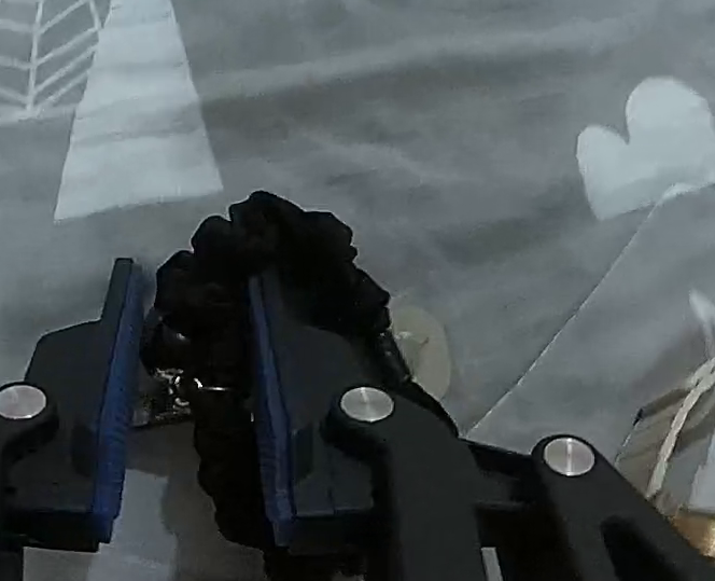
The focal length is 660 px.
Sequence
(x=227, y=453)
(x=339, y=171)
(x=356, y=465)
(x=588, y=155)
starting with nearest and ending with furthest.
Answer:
(x=356, y=465) < (x=227, y=453) < (x=339, y=171) < (x=588, y=155)

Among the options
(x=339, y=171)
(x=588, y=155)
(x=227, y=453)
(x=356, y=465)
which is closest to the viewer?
(x=356, y=465)

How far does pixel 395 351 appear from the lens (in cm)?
12.7

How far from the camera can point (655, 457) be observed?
134mm

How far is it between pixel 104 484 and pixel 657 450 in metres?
0.116

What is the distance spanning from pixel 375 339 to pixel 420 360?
0.019 meters

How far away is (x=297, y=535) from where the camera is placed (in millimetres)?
70

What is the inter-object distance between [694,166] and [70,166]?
16.5cm

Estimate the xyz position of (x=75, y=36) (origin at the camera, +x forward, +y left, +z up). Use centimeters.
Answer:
(13.1, 6.2, 5.6)

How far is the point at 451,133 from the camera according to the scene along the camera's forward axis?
0.500 ft

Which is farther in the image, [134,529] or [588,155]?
[588,155]

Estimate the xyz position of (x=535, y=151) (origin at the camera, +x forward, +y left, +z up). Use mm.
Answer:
(158, -45, 32)

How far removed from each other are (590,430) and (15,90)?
152mm

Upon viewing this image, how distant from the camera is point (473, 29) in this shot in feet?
0.527

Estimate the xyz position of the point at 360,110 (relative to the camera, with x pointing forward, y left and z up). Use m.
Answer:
(0.147, -0.001, 0.040)

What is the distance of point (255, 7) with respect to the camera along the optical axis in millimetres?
144

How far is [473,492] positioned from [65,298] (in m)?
0.088

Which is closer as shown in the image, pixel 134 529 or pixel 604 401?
pixel 134 529

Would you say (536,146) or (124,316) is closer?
(124,316)

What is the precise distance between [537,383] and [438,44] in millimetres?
84

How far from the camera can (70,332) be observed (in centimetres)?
9.0

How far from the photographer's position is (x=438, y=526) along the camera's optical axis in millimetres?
66

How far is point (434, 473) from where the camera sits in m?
0.073
